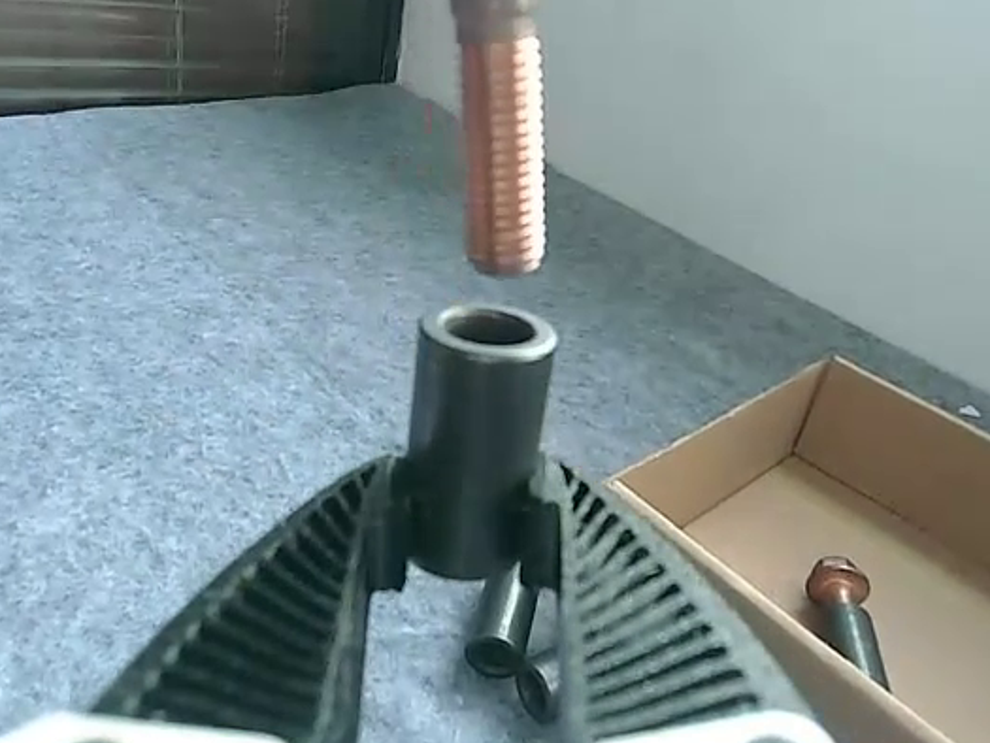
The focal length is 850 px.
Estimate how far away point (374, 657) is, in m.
0.256
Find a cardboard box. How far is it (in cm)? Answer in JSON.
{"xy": [972, 540], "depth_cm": 32.9}
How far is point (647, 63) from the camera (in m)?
0.578
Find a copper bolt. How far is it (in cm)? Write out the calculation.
Location: (502, 70)
Edges: (501, 43), (506, 275)
Apparent size = √((506 − 501)² + (275 − 43)²) = 232 px
True size ≈ 2.5 cm
Depth = focal length × true size ÷ apparent size = 850 × 2.5 ÷ 232 = 9.2 cm
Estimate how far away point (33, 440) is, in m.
0.313
